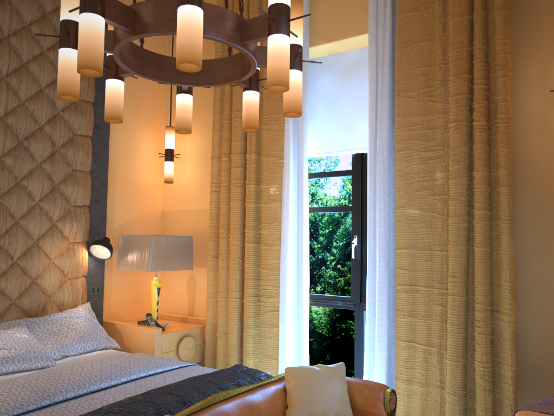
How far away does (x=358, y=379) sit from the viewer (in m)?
2.70

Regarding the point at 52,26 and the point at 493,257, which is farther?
the point at 52,26

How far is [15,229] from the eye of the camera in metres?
3.48

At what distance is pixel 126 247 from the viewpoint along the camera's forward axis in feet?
13.2

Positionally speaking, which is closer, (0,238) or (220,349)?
(0,238)

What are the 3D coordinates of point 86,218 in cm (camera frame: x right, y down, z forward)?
(-157, 0, 397)

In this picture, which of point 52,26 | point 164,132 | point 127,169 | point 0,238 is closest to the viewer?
point 0,238

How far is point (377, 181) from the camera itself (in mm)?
3416

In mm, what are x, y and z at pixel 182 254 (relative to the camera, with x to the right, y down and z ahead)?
(-821, 317, 4146)

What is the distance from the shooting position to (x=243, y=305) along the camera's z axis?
4.01 meters

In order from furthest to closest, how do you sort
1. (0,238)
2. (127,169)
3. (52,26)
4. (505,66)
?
(127,169), (52,26), (0,238), (505,66)

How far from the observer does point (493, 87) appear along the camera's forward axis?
3.04 metres

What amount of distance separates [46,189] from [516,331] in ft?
11.4

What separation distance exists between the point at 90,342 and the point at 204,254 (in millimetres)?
1292

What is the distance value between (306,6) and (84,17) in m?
2.64

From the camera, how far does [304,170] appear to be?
12.6 feet

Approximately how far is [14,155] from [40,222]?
0.52 m

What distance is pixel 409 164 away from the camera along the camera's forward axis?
3.30 metres

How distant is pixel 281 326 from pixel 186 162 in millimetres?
1885

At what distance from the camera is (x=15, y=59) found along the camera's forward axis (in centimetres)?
349

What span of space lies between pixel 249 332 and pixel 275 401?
4.48ft

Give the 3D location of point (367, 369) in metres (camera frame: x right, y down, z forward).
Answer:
(0.65, 1.08, 3.45)

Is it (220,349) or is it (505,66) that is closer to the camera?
(505,66)
